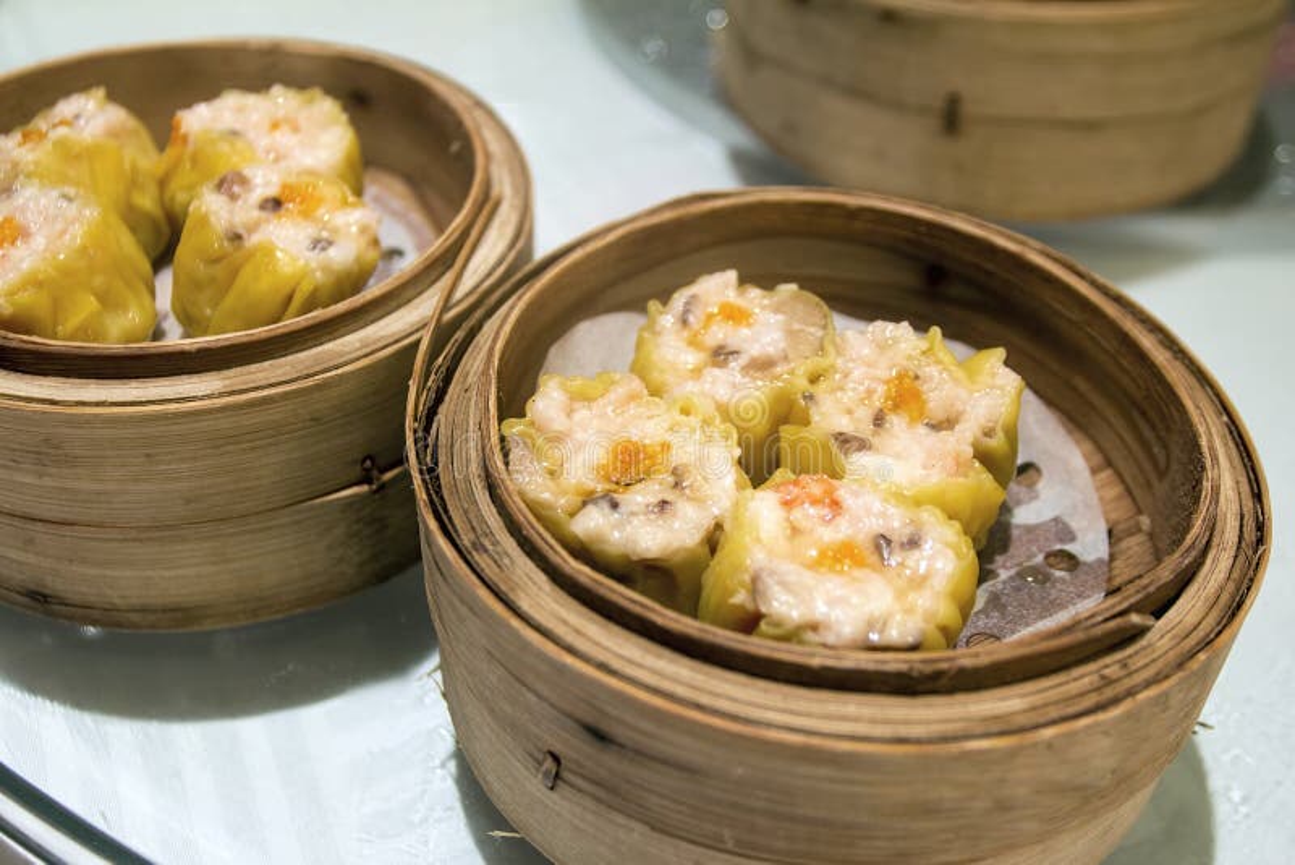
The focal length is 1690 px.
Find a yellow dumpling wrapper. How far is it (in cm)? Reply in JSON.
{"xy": [840, 567], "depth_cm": 27.1}
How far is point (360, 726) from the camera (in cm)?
33.2
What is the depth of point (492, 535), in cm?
26.8
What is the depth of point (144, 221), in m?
0.371
